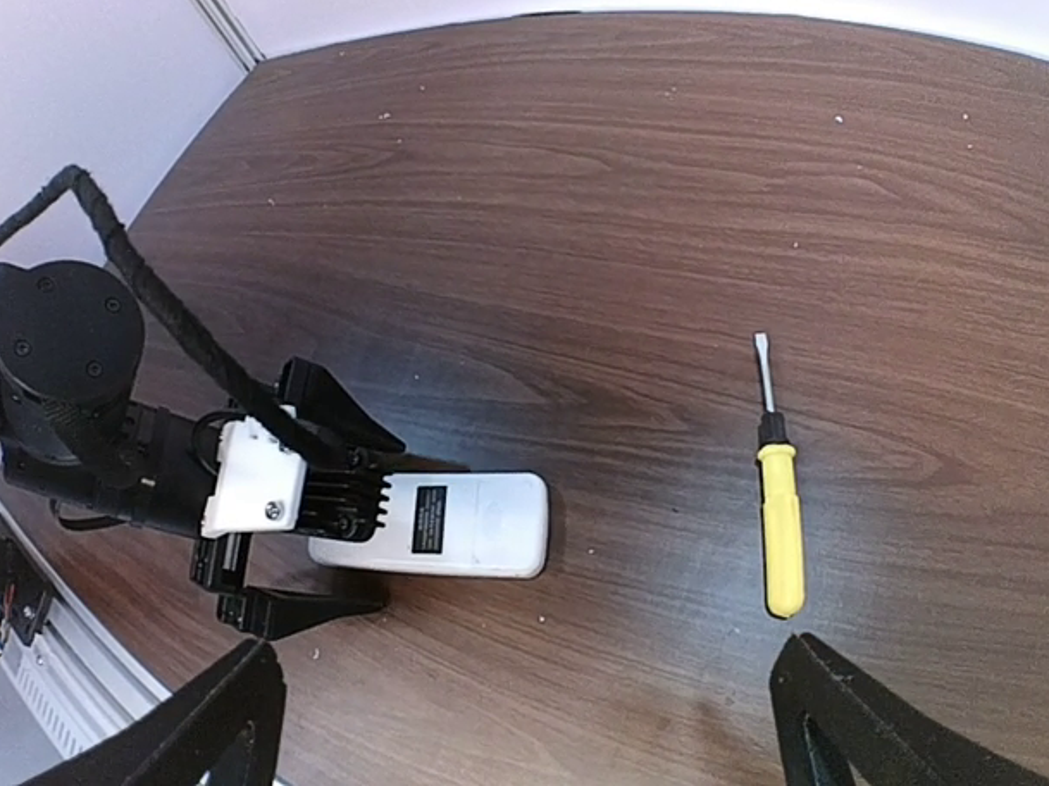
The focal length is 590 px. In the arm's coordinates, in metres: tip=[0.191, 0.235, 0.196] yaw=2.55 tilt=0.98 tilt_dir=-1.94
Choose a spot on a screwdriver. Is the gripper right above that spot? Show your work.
Screwdriver: pixel (781, 526)
Spot straight below the gripper: (653, 675)
Gap right in the image ≈ 0.067 m
Gap up in the image ≈ 0.061 m
Image right, in the arm's axes = (cos(yaw), sin(yaw)) = (cos(2.55), sin(2.55)) = (-0.830, 0.558)
Image up, in the arm's axes = (-sin(yaw), cos(yaw)) = (-0.558, -0.830)
Move = gap right * image right + gap up * image up = 0.067 * (-0.830, 0.558) + 0.061 * (-0.558, -0.830) = (-0.090, -0.013) m
Goal = tip + move = (0.191, 0.235) + (-0.090, -0.013) = (0.101, 0.222) m
Length of the move = sqrt((-0.090)^2 + (-0.013)^2) = 0.091 m
Lined up (within 0.02 m)? 0.091 >= 0.02, so no
